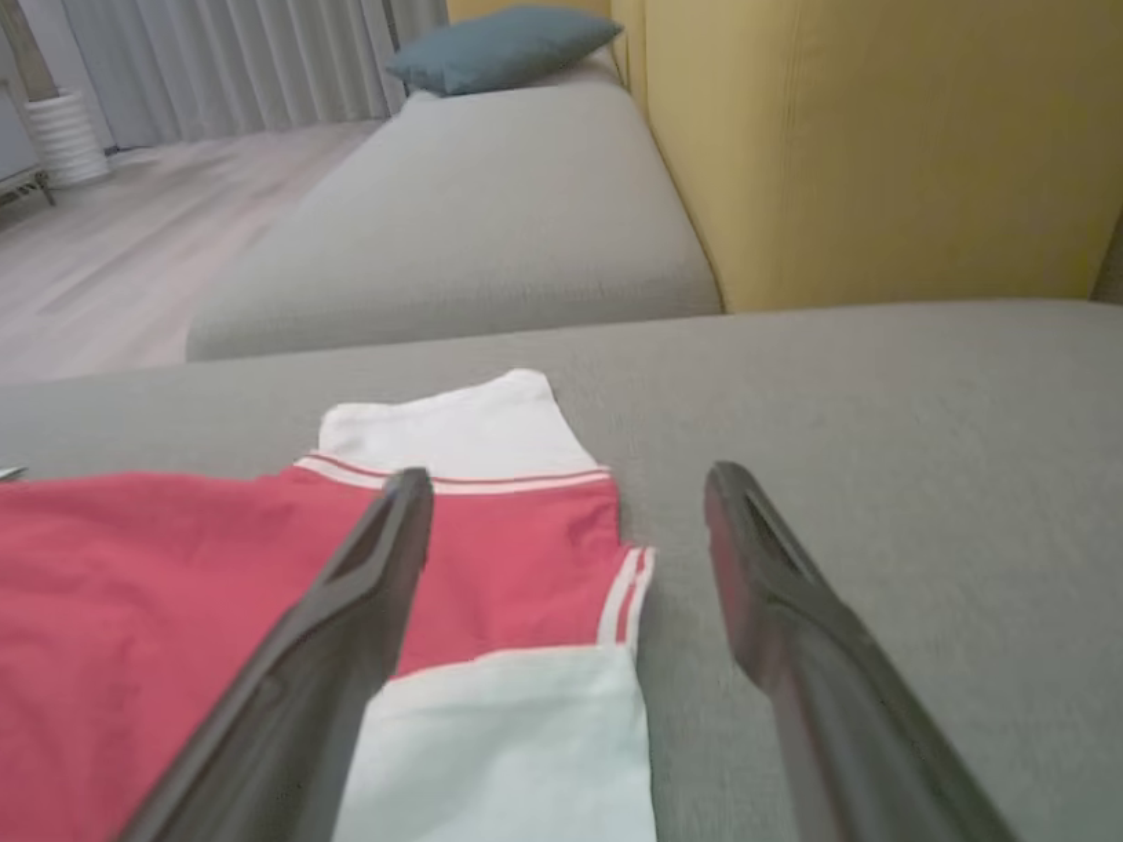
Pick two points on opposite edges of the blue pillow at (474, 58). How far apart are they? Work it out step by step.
Actual size ≈ 52.5 cm
Edge pixels: (403, 80), (604, 19)
Size in the image = √((604 - 403)² + (80 - 19)²) = 210 px
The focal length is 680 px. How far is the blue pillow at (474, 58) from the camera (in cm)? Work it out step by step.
Distance = focal length × actual size / size in the image = 680 × 52.5 / 210 = 170.0 cm
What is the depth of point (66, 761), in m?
0.24
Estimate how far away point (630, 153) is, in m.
0.98
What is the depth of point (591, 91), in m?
1.42
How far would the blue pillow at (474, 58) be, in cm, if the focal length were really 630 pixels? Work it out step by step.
Distance = focal length × actual size / size in the image = 630 × 52.5 / 210 = 157.5 cm
